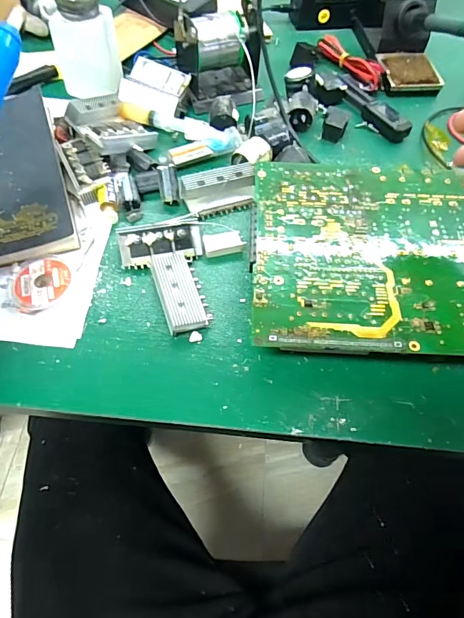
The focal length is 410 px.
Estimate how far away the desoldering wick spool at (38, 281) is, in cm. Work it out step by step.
Edge pixels: (12, 284), (70, 284)
Real span ≈ 4.8 cm
Apparent span = 70 - 12 = 58 px
Distance = focal length × real span / apparent span = 410 × 4.8 / 58 = 33.9 cm
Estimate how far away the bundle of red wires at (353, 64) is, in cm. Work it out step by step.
Edge pixels: (320, 39), (381, 85)
Real span ≈ 9.6 cm
Apparent span = √((381 - 320)² + (85 - 39)²) = 76 px
Distance = focal length × real span / apparent span = 410 × 9.6 / 76 = 51.8 cm
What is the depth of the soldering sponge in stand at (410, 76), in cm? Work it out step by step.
Edge pixels: (383, 81), (444, 81)
Real span ≈ 7.8 cm
Apparent span = 444 - 383 = 61 px
Distance = focal length × real span / apparent span = 410 × 7.8 / 61 = 52.4 cm
